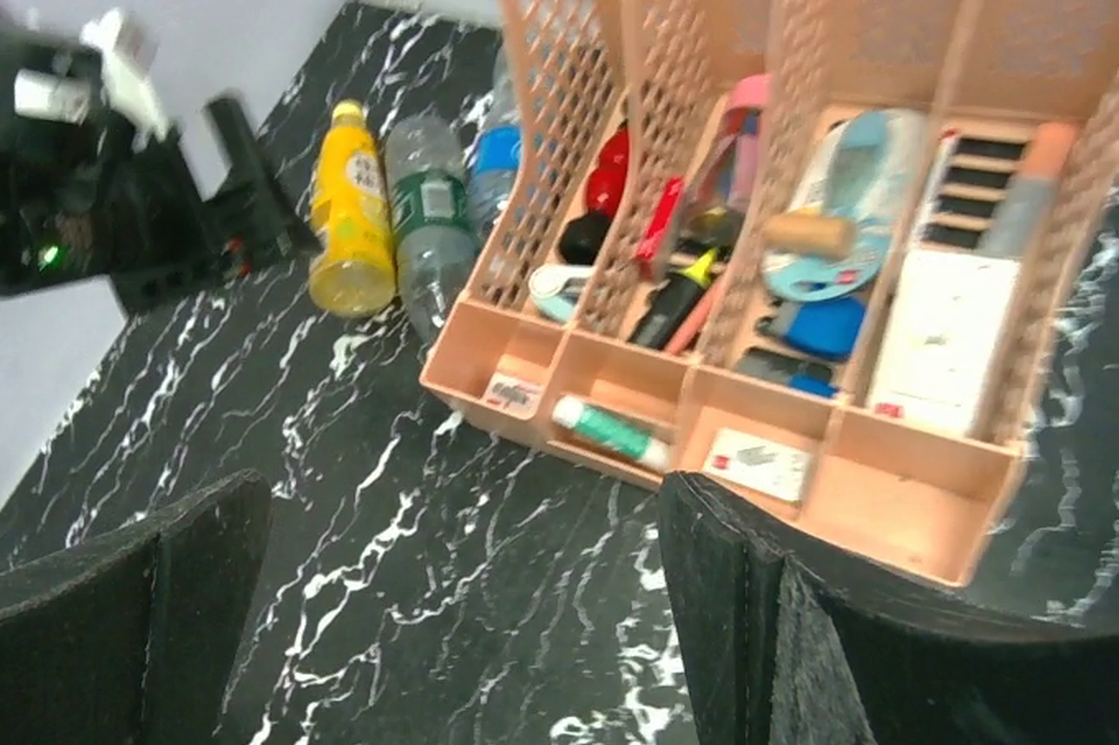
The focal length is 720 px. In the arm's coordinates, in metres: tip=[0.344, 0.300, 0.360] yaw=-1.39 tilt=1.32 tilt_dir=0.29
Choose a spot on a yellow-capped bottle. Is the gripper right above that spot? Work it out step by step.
Yellow-capped bottle: at (352, 280)
Where the gripper would land: (686, 636)
Gap right in the picture ≈ -0.218 m
Gap up in the picture ≈ 0.272 m
Picture right, in the arm's axes = (cos(yaw), sin(yaw)) = (cos(-1.39), sin(-1.39)) = (0.180, -0.984)
Picture up, in the arm's axes = (-sin(yaw), cos(yaw)) = (0.984, 0.180)
Move = gap right · picture right + gap up · picture up = -0.218 · (0.180, -0.984) + 0.272 · (0.984, 0.180) = (0.228, 0.263) m
Target = tip + move = (0.344, 0.300) + (0.228, 0.263) = (0.572, 0.563) m
Distance to move = √(0.228² + 0.263²) = 0.348 m
Lined up (within 0.02 m)? 0.348 ≥ 0.02, so no
